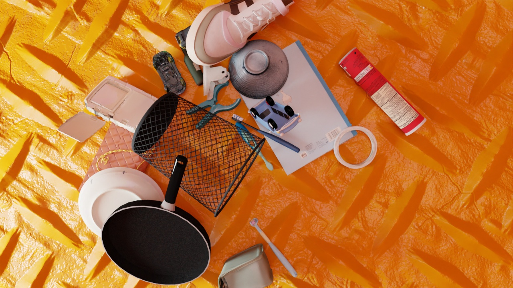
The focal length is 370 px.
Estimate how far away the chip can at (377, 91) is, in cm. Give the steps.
Opposite edges: (345, 54), (417, 128)
Real span parallel to the image plane: about 22.4 cm
Apparent span = sqrt((417 - 345)^2 + (128 - 54)^2) = 103 px
Distance from the camera = focal length * real span / apparent span = 370 * 22.4 / 103 = 80.5 cm
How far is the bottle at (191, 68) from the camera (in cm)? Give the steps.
Opposite edges: (182, 48), (202, 84)
Real span parallel to the image plane: about 9.3 cm
Apparent span = sqrt((202 - 182)^2 + (84 - 48)^2) = 41 px
Distance from the camera = focal length * real span / apparent span = 370 * 9.3 / 41 = 83.9 cm
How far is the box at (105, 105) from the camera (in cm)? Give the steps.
Opposite edges: (130, 84), (79, 142)
Real span parallel to the image plane: about 16.3 cm
Apparent span = sqrt((130 - 79)^2 + (142 - 84)^2) = 77 px
Distance from the camera = focal length * real span / apparent span = 370 * 16.3 / 77 = 78.3 cm
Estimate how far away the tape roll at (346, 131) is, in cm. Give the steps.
Opposite edges: (333, 148), (377, 148)
Real span parallel to the image plane: about 9.6 cm
Apparent span = 377 - 333 = 44 px
Distance from the camera = focal length * real span / apparent span = 370 * 9.6 / 44 = 80.7 cm
